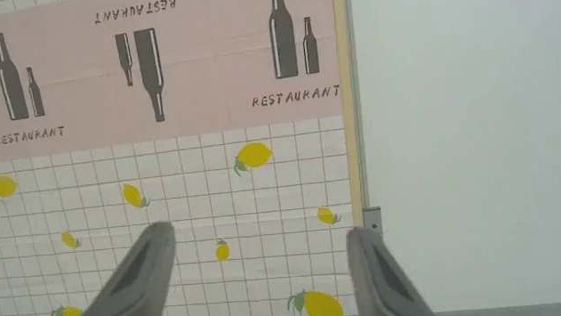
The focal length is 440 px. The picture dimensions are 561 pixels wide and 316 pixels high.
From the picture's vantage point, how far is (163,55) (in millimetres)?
901

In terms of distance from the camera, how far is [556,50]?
3.330 feet

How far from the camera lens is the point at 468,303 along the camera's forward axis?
1108 millimetres

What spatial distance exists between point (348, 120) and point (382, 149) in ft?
0.737

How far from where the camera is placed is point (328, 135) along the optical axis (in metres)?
0.895

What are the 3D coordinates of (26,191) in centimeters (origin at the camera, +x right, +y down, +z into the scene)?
(-58.5, 7.7, 96.8)

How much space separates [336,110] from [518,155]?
1.549ft

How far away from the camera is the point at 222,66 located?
896 millimetres

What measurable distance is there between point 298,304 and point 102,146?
1.806ft

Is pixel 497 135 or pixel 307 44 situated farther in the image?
pixel 497 135

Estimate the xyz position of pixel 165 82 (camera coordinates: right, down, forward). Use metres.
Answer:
(-0.235, -0.155, 0.908)

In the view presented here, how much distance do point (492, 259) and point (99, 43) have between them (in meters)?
1.027

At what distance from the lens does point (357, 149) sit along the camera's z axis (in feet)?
3.017

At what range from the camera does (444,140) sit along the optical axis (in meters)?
1.060

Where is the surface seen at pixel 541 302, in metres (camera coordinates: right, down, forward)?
(0.640, 0.354, 1.091)

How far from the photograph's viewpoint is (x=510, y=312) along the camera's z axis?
111.5 cm

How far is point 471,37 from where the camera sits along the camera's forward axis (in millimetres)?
1026

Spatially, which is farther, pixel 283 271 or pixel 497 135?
pixel 497 135

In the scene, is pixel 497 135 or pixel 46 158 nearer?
pixel 46 158

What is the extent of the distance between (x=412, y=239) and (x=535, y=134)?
36.1 centimetres

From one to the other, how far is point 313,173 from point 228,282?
309 millimetres
